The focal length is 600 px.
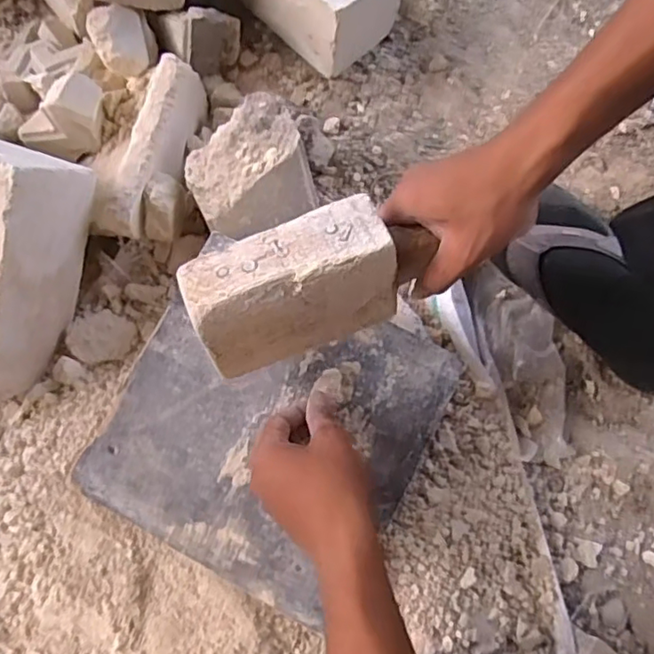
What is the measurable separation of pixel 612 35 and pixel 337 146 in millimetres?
331

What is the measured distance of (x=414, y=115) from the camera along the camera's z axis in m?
0.642

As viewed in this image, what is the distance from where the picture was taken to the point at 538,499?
55.8cm

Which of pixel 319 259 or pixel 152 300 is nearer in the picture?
pixel 319 259

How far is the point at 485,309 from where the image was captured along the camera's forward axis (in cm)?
57.6

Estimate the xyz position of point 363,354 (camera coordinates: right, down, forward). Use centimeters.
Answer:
(3.1, 2.4, 50.2)

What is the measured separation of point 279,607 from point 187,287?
0.258m

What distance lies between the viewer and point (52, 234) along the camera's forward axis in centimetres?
50.2

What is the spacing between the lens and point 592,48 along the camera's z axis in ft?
1.127

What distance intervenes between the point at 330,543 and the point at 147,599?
0.202m

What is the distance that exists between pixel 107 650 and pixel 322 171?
1.549ft

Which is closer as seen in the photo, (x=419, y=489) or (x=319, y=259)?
(x=319, y=259)

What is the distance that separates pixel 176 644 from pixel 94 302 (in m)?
0.313

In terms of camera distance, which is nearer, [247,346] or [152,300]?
[247,346]

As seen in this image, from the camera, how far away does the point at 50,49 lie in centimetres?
60.7

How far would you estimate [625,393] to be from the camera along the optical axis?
0.571 m

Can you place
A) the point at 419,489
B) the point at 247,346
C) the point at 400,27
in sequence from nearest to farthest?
1. the point at 247,346
2. the point at 419,489
3. the point at 400,27

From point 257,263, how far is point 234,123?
0.212m

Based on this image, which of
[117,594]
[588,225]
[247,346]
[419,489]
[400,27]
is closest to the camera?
[247,346]

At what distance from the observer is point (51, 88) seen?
56.0cm

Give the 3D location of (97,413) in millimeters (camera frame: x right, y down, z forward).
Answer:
(-200, 76, 521)

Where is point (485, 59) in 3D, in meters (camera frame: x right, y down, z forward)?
(0.172, -0.291, 0.649)

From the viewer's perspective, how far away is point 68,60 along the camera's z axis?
0.600m
